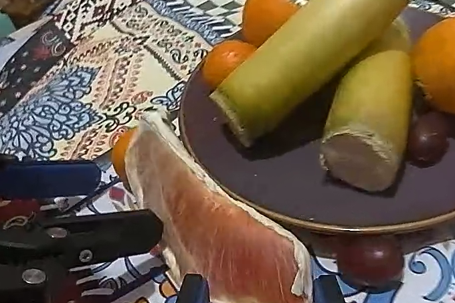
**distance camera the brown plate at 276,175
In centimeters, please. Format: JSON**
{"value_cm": 19.3}

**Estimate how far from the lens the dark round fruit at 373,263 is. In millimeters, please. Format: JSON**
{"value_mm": 146}

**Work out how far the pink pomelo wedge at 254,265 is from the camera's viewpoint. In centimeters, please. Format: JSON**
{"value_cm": 12.4}

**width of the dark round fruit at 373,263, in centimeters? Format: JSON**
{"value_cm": 2.5}

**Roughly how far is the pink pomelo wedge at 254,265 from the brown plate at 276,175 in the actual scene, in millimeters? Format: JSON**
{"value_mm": 76}

